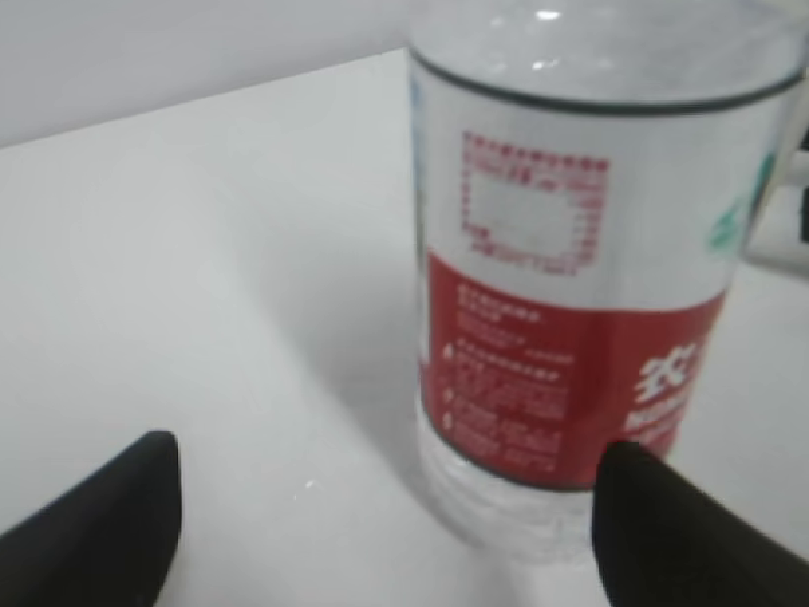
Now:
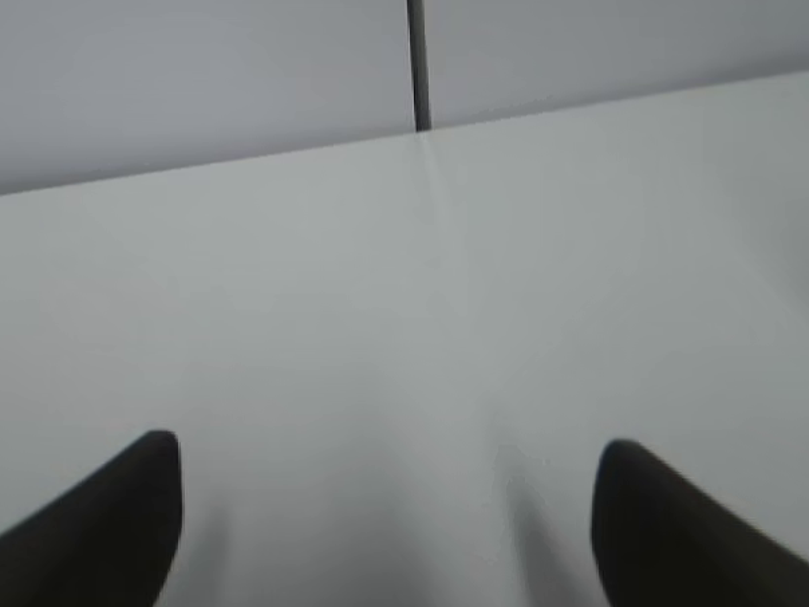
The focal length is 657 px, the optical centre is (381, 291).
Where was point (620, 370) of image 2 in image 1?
[80, 332]
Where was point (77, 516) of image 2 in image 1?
on the gripper
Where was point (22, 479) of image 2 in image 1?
out of view
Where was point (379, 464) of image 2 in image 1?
out of view
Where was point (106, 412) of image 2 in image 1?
out of view
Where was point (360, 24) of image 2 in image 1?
out of view
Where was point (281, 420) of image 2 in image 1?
out of view
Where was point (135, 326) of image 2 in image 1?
out of view
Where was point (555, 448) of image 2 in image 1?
out of view
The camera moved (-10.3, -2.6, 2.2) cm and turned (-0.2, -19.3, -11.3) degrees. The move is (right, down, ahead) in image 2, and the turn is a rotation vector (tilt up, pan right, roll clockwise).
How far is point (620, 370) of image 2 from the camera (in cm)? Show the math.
Same point in image 1: (80, 332)
Lens distortion: small
With the camera's turn undone = (80, 332) rotated by (0.2, 19.3, 11.3) degrees = (317, 292)
Parallax in x = 317 - 620 = -303 px
Pixels from centre = 317 - 381 = -64 px
Depth = (focal length * move right - pixels from centre * move ahead) / parallax = (657 * (-10.3) - (-64) * 2.2) / (-303) = (-6767.1 - (-140.8)) / (-303) = -6626.3 / (-303) = 21.9 cm
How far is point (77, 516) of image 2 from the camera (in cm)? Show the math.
Same point in image 1: it moves with the camera, so can't triangulate
Depth by eye ~ 8.7 cm
